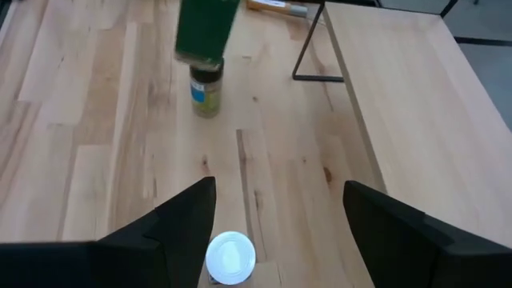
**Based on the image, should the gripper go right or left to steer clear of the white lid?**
right

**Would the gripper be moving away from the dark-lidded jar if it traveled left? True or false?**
False.

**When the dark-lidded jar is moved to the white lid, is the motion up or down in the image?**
down

